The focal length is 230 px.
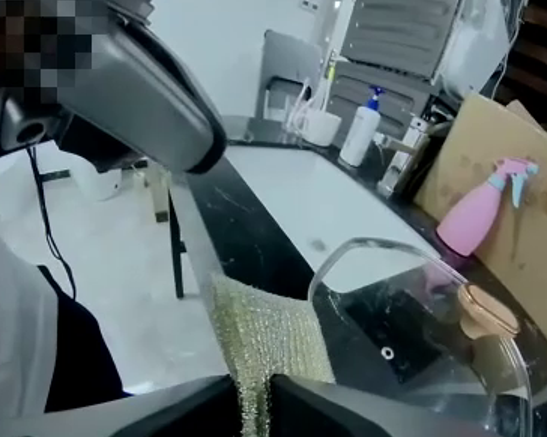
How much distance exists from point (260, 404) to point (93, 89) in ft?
0.48

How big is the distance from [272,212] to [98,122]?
0.843ft

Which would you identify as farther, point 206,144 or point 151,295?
point 151,295

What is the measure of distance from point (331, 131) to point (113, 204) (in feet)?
5.48

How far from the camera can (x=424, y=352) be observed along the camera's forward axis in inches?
6.81

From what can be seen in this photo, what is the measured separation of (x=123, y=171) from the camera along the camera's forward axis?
1.96m

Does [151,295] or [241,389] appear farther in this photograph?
[151,295]

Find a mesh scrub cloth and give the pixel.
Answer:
[268, 340]

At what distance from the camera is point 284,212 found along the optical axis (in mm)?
327

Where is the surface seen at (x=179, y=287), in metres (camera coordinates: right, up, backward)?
(-0.450, -0.321, -0.997)

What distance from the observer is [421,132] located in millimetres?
444

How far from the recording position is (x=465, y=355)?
0.580 feet

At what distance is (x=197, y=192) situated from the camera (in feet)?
0.98

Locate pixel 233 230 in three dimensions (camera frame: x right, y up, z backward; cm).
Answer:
(-4.4, -1.3, -25.2)

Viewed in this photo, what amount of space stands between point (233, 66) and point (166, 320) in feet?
7.03

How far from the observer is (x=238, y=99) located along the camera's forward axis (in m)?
2.14

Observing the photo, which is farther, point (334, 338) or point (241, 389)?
point (334, 338)

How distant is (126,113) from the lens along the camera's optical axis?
0.07 meters
